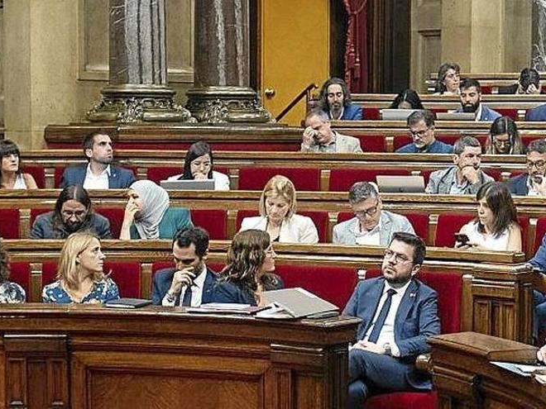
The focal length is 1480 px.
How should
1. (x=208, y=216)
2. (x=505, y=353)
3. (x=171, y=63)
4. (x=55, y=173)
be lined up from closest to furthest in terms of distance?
(x=505, y=353)
(x=208, y=216)
(x=55, y=173)
(x=171, y=63)

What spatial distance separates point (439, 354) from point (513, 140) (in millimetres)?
5145

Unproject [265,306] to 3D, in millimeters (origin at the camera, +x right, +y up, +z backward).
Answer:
(-28, -363, -5227)

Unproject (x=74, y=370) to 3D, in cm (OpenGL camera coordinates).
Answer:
(-70, -59, -525)

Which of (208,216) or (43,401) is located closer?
(43,401)

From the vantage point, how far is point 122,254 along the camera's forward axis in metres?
6.89

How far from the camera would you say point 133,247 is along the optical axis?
6898 mm

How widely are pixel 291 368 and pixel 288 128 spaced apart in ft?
21.1

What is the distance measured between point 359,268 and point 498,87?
31.0ft

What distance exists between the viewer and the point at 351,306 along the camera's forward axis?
625 centimetres

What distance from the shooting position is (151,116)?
10.8 meters

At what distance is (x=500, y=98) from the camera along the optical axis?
13.5 meters

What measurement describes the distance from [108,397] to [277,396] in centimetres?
63

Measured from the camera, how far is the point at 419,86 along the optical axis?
61.0ft

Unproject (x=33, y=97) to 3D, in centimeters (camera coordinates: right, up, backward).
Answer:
(-183, 82, -1129)

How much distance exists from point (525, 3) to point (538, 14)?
395mm

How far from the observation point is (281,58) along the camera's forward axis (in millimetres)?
18109

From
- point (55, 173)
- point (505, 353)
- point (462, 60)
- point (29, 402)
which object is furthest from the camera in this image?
point (462, 60)

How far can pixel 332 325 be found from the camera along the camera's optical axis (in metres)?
5.01

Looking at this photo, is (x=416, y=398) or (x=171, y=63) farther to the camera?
(x=171, y=63)

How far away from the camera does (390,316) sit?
241 inches

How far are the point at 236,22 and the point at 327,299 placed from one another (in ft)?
17.0
